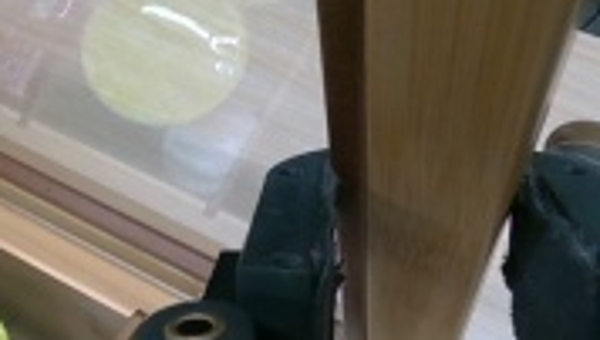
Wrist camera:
> Estimate how far from the lens the spot at pixel (288, 301) is. [mm] No need to be exact. Digits only.
73
> Which is farther away in this picture, the spot at pixel (433, 72) or the spot at pixel (32, 193)?
spot at pixel (32, 193)
> Which one is closer up, the spot at pixel (200, 270) or the spot at pixel (547, 304)?
spot at pixel (547, 304)
> Could you estimate how far the spot at pixel (554, 237) is from the camera (mm)? No need to be exact. Digits only.
80
> Now find how far the spot at pixel (554, 237) is from the spot at pixel (32, 193). [mm] No need to be exact. Digits only.
174
> Between the spot at pixel (547, 304) and the spot at pixel (288, 301), what's the distance (mm)? No need to be exact. Digits only.
31
> What is the depth value of the spot at pixel (298, 334) (mm)? No need to be exact. Digits only.
74
